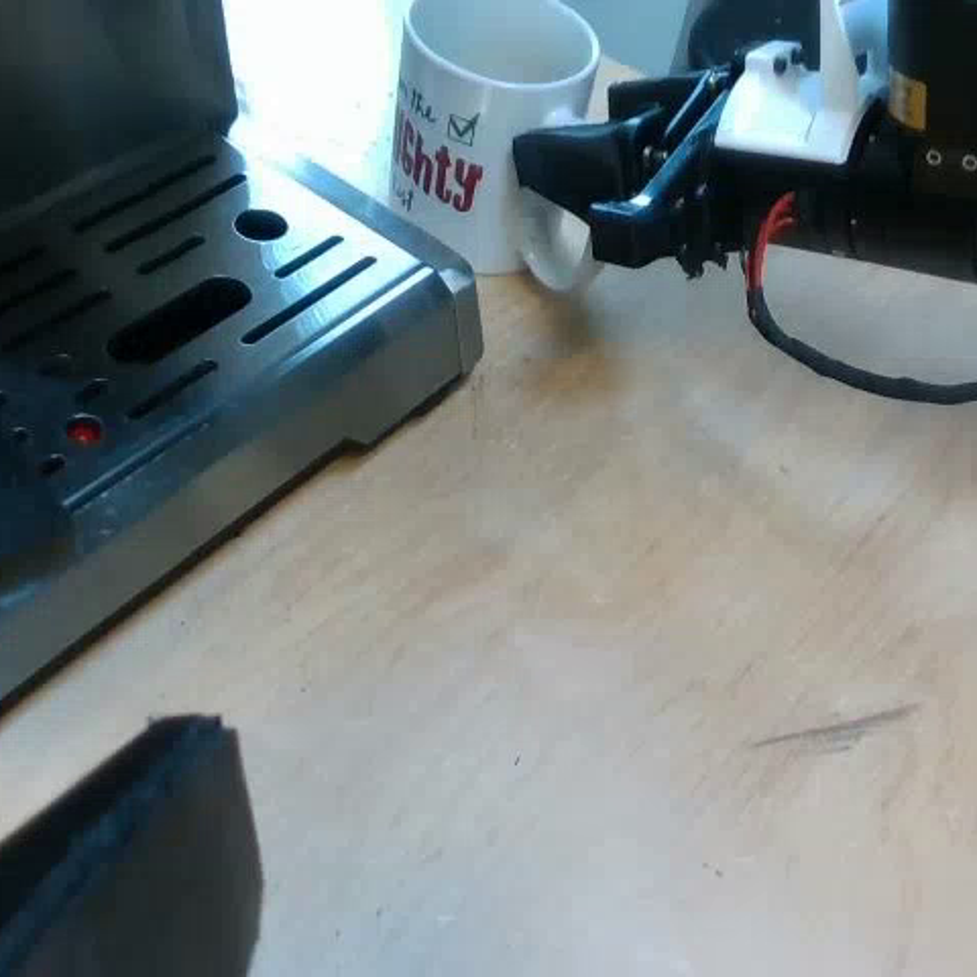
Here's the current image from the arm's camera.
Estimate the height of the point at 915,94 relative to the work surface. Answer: ~17.6 centimeters
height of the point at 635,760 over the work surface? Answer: ~0.0 centimeters
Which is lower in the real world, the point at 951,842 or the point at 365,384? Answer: the point at 951,842
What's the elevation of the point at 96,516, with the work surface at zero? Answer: ~5.3 centimeters
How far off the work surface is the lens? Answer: ~34.7 centimeters
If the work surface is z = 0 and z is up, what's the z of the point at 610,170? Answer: ~9.8 centimeters
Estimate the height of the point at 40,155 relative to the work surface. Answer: ~7.8 centimeters
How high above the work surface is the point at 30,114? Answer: ~9.5 centimeters
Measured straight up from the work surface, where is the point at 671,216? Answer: ~10.4 centimeters
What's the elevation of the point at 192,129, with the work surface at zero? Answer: ~6.1 centimeters
